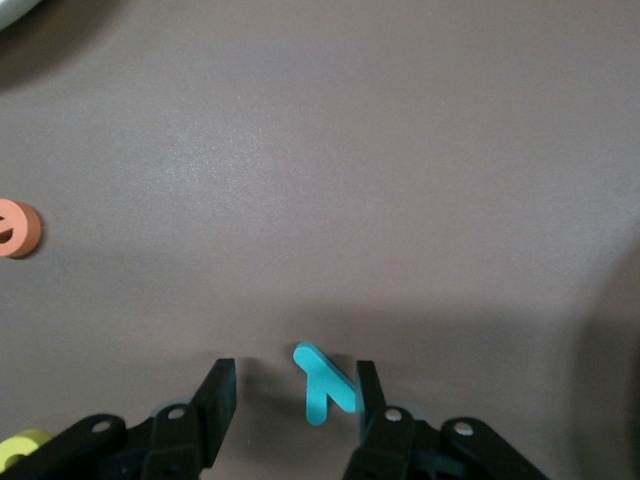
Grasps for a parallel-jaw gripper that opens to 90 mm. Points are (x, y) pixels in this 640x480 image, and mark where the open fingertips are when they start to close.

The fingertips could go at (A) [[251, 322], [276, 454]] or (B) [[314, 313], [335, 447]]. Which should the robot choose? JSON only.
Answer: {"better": "B", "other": "misses"}

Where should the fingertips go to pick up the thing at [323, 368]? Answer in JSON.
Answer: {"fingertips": [[302, 317], [335, 443]]}

